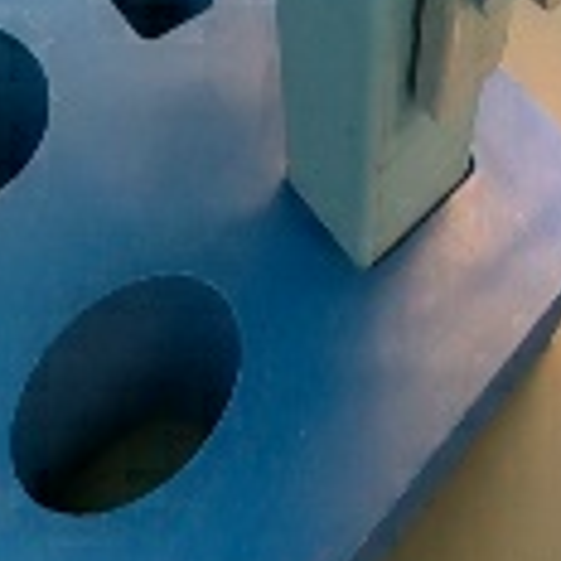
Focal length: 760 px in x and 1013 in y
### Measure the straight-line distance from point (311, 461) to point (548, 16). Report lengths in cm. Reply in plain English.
Measured point to point, point (311, 461) and point (548, 16) are 21.0 cm apart.

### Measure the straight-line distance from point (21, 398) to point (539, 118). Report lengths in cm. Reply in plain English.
Measured point to point, point (21, 398) and point (539, 118) are 13.8 cm apart.

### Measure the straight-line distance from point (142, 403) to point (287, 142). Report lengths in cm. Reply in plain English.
Measured point to point, point (142, 403) and point (287, 142) are 6.0 cm apart.

